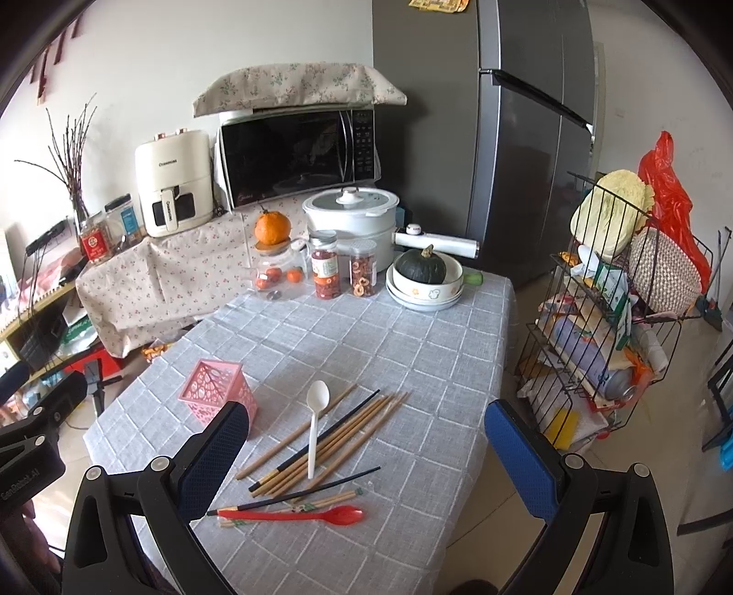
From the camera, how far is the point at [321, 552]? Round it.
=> 0.25 m.
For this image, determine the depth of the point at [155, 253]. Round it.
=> 0.61 m.
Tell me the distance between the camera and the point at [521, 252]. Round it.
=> 0.92 m.
